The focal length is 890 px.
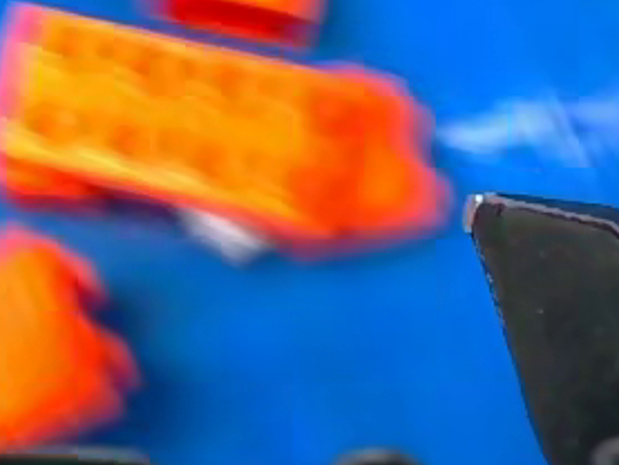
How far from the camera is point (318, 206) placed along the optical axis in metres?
0.16

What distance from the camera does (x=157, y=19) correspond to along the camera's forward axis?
187mm

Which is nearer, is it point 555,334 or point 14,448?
point 555,334

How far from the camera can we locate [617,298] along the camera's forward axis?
83mm

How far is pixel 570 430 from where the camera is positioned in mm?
92

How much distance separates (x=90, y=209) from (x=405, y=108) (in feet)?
0.22

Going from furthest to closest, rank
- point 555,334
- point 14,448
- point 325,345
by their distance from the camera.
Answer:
point 325,345
point 14,448
point 555,334

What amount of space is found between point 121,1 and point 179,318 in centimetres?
7.1

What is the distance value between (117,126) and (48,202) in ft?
0.08

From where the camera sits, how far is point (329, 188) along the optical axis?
0.17m

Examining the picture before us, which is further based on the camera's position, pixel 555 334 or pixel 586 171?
pixel 586 171

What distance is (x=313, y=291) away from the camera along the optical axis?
17.5 cm

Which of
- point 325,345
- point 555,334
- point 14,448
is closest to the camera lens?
point 555,334

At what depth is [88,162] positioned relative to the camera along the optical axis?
0.15 metres

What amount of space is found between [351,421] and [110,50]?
82 millimetres

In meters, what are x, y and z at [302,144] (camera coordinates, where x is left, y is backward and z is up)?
(0.002, -0.163, 0.016)

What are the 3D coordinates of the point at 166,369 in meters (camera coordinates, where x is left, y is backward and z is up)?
(0.027, -0.165, -0.026)

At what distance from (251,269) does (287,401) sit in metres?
0.03

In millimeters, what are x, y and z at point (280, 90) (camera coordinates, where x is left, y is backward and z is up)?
(6, -164, 26)

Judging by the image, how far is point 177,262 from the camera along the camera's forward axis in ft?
0.56

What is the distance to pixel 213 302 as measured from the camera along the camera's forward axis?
0.17 metres

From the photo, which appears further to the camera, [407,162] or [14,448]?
[407,162]

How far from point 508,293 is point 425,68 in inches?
4.04
